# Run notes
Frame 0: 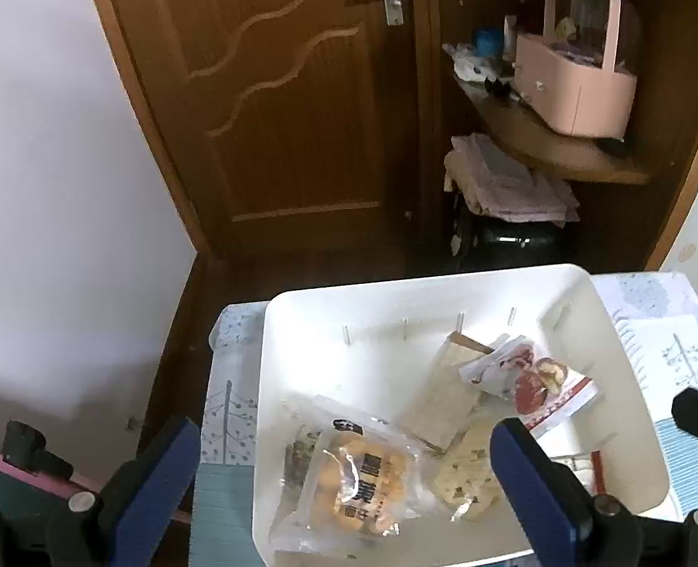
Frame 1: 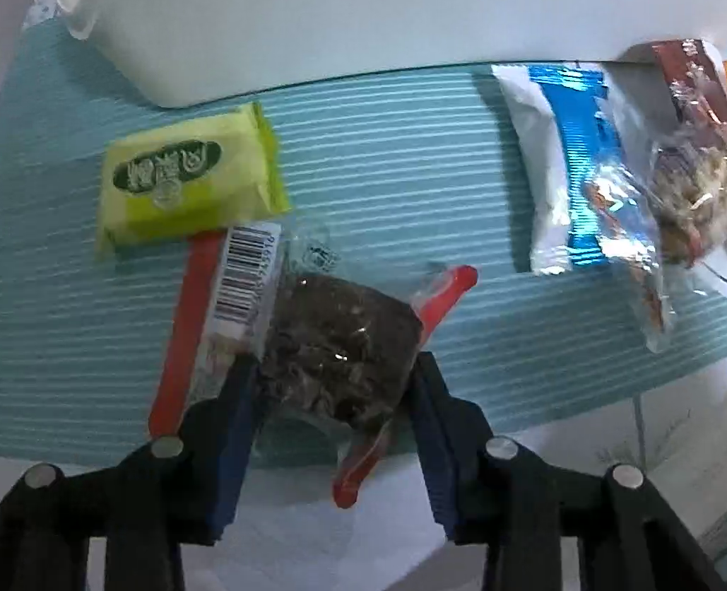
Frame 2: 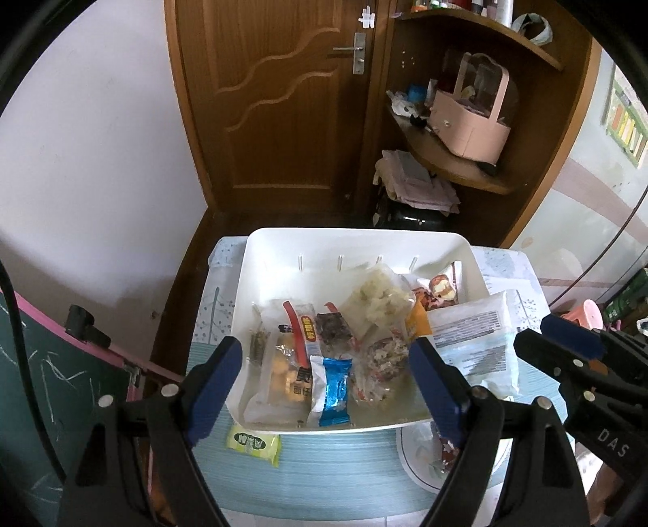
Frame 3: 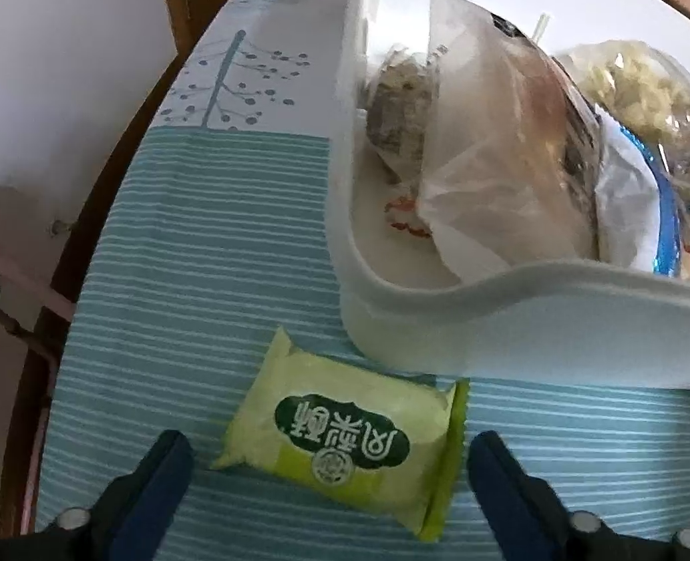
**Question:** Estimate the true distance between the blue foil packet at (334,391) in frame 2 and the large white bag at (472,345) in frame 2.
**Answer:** 16.3 cm

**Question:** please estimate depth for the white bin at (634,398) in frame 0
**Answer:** 25.1 cm

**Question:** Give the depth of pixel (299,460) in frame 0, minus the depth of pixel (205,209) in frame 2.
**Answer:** -100.6 cm

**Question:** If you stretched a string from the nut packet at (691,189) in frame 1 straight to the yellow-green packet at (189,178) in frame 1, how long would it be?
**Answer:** 16.6 cm

